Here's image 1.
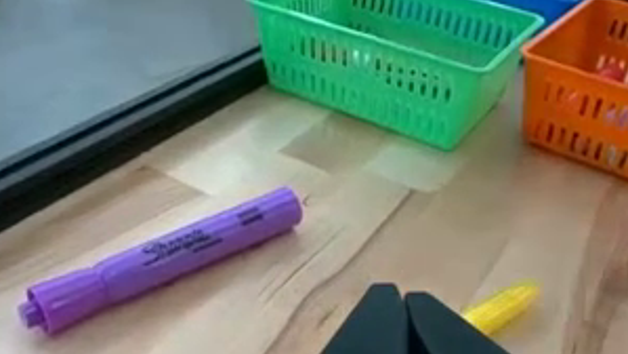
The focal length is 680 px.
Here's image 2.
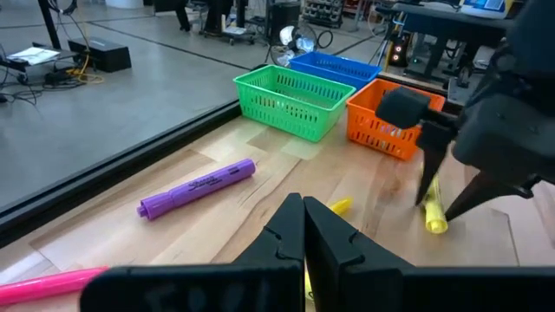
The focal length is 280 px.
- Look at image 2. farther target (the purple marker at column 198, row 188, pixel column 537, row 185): Pixel column 537, row 185
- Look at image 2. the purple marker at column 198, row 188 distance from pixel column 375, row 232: 0.171 m
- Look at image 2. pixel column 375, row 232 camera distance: 0.261 m
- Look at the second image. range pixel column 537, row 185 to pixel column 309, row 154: 0.297 m
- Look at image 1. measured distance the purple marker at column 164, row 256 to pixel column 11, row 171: 0.088 m
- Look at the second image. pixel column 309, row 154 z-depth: 0.359 m
